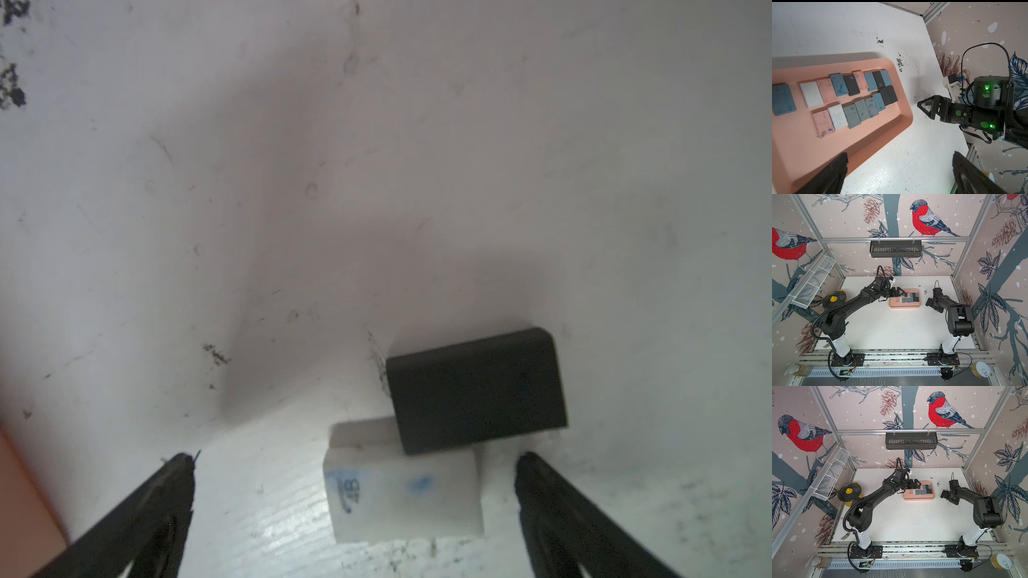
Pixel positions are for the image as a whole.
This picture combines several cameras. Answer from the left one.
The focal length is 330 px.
- Which direction along each gripper axis, and how far, to get the fingertips on the white rectangular rubber eraser located at (401,494)? (Unit: m)
- Right: 0.013 metres, down: 0.005 metres, back: 0.003 metres
